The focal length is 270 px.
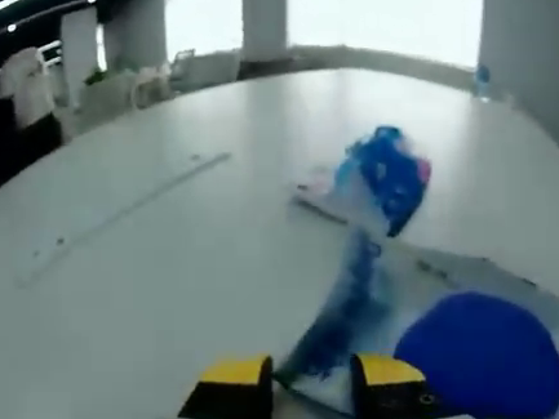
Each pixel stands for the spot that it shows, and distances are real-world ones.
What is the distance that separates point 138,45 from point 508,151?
5271 mm

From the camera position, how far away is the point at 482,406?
0.071 m

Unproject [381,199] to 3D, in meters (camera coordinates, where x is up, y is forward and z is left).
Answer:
(0.009, 0.198, -0.077)

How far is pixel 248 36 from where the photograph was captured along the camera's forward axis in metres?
2.501

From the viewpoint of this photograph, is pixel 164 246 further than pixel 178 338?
Yes

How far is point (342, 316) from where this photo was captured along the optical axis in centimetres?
11.6

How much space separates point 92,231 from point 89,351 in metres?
0.138

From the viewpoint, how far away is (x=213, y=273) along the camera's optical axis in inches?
6.71

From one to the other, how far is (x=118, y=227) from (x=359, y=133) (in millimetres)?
344

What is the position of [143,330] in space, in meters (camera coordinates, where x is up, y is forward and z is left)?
(-0.067, 0.134, 0.081)

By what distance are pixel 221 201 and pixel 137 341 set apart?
14.4cm

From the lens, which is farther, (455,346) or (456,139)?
(456,139)

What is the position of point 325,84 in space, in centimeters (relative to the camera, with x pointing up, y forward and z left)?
(44.3, 88.4, -15.1)

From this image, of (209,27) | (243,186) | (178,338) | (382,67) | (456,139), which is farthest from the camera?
(209,27)

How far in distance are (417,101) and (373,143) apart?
61.3 cm

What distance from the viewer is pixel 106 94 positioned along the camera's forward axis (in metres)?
1.467

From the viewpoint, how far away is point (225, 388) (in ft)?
0.258

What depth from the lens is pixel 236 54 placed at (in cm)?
214.4

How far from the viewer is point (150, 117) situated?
62.4cm

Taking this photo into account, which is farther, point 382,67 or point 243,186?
point 382,67

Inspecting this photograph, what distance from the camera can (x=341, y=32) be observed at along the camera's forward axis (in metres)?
1.929

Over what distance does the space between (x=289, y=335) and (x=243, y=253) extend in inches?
2.86

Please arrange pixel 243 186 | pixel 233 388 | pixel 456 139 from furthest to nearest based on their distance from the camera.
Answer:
pixel 456 139
pixel 243 186
pixel 233 388
